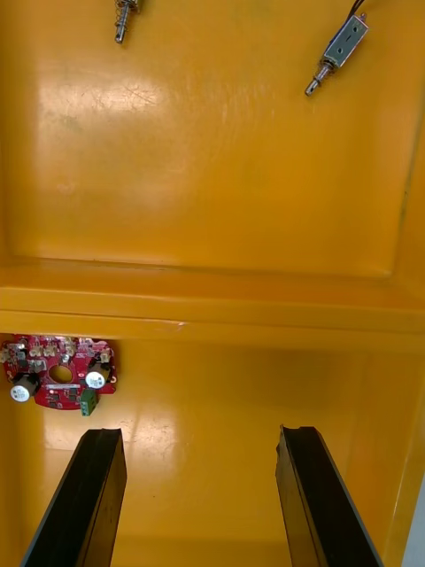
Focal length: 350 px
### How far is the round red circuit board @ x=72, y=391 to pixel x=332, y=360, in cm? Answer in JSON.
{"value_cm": 21.8}

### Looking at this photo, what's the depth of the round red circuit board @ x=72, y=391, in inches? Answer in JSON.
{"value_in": 11.4}

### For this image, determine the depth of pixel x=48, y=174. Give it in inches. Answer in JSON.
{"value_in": 10.1}

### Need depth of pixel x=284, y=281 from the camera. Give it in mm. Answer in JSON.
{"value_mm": 257}

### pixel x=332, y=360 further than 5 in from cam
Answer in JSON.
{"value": true}

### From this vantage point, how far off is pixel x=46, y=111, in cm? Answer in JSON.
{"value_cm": 24.6}

